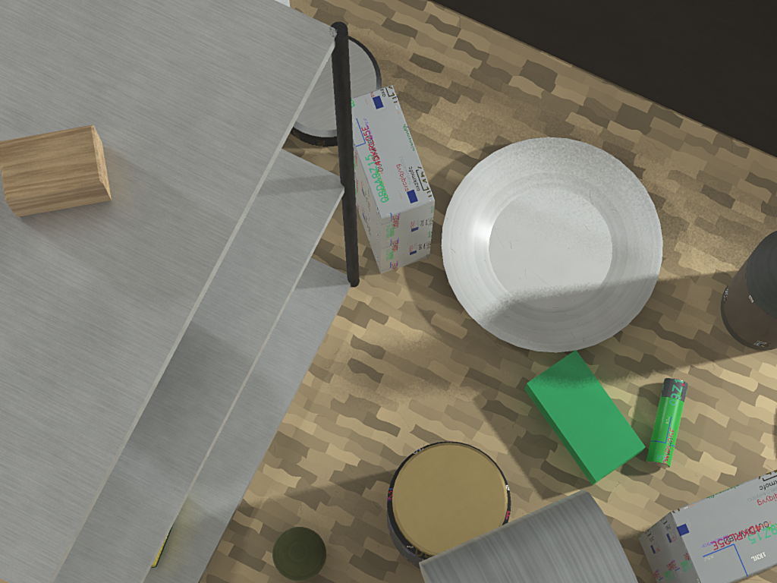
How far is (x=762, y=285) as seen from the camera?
1.426m

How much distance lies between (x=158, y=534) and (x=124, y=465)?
47 millimetres

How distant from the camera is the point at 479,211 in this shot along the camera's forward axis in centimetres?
156.7

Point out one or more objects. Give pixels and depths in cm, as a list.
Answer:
- ball [299, 553]: 148.1 cm
- plate [552, 244]: 156.8 cm

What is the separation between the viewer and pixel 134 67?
100.7 centimetres

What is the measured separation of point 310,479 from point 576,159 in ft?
1.046

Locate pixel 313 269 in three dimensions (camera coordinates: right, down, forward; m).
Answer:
(-0.057, -0.016, 1.555)

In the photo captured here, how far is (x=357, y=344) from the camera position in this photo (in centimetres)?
155.5

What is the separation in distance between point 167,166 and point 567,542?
0.333 m

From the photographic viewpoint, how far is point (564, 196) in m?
1.577

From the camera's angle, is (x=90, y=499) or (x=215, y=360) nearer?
(x=90, y=499)

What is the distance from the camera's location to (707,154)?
1.589m

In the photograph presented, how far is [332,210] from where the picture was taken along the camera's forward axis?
1.282 m

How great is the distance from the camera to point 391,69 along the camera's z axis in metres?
1.602

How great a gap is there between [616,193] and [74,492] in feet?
2.322

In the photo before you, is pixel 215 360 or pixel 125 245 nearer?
pixel 125 245

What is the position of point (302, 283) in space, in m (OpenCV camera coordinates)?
(-0.065, -0.006, 1.553)

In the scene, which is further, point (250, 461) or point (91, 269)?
point (250, 461)
